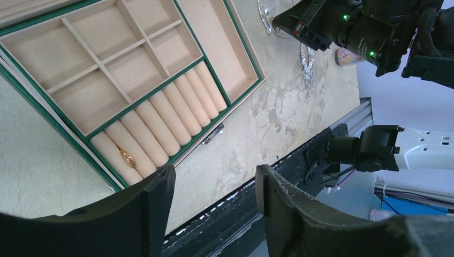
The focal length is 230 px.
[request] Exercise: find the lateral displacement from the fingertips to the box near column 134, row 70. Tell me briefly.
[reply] Best guess: 86 mm to the left.
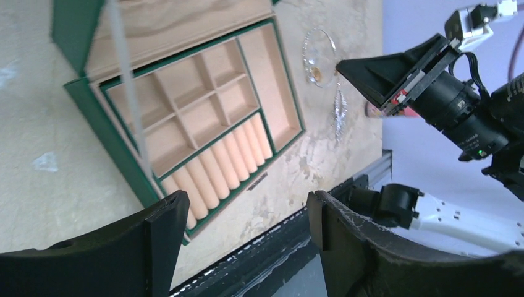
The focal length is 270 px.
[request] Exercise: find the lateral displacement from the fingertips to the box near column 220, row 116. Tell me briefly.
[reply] Best guess: 41 mm to the left.
